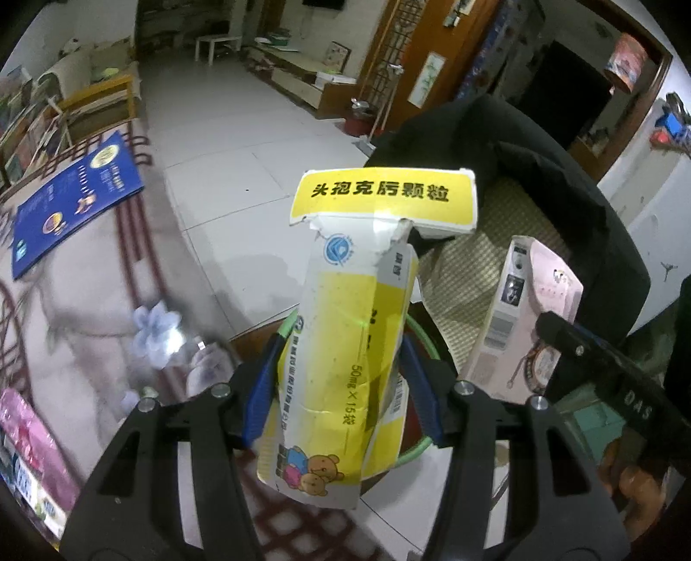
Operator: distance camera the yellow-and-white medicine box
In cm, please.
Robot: 8.2
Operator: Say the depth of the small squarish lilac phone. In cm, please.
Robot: Not in view
